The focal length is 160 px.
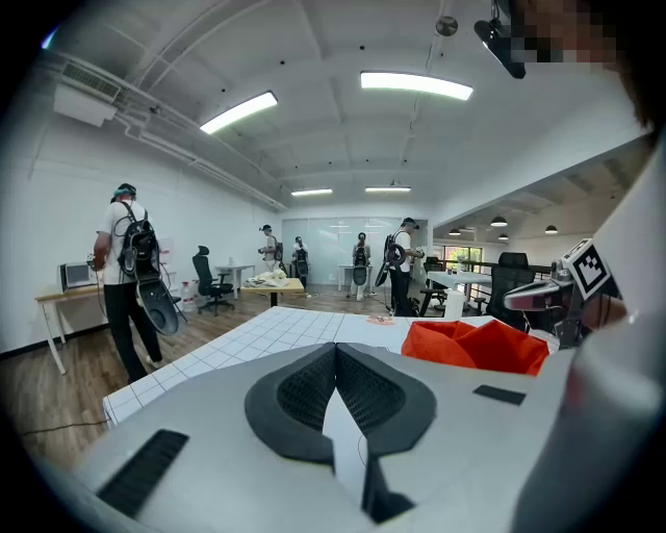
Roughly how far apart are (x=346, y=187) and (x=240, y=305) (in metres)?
4.96

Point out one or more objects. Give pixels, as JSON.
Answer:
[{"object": "container", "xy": [475, 345]}]

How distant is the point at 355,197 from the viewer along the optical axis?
529.5 cm

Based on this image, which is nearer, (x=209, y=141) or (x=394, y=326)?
(x=394, y=326)

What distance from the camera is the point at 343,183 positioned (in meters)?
5.18

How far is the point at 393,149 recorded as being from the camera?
3377 mm

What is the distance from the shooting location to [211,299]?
273.0cm

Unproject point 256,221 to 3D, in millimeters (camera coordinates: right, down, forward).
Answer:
(-2454, -1415, 4566)

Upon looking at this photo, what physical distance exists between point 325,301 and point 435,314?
7.628 ft

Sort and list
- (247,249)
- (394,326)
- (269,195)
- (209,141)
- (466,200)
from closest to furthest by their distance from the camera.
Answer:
1. (394,326)
2. (209,141)
3. (466,200)
4. (247,249)
5. (269,195)

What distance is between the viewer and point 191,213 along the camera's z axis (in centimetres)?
247.5

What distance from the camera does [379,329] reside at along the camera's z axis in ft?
1.99

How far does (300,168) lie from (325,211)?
172.7cm

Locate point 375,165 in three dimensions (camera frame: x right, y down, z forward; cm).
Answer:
(117.6, -293.2, 403.1)

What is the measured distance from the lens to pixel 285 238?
5.79m

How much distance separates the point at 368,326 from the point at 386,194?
18.018 feet

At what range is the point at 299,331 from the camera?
581mm
